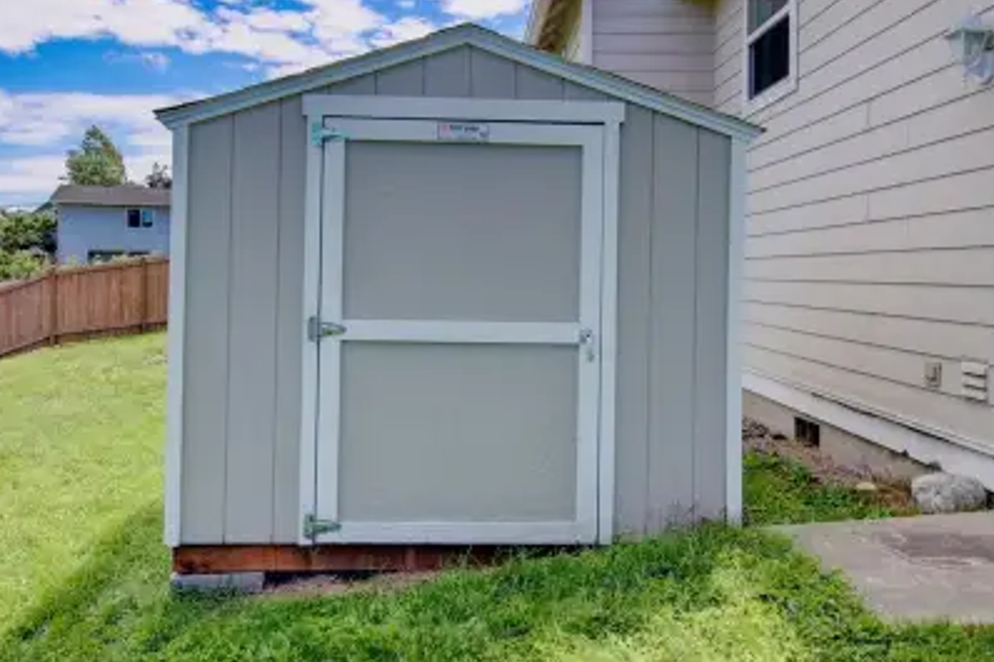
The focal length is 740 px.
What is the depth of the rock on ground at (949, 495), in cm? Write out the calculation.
Edge pixels: (911, 495), (987, 490)
Actual size ≈ 35.7 cm
Apparent size = sqrt((987 - 911)^2 + (495 - 490)^2) = 76 px
Distance = focal length * actual size / apparent size = 740 * 35.7 / 76 = 347.6 cm
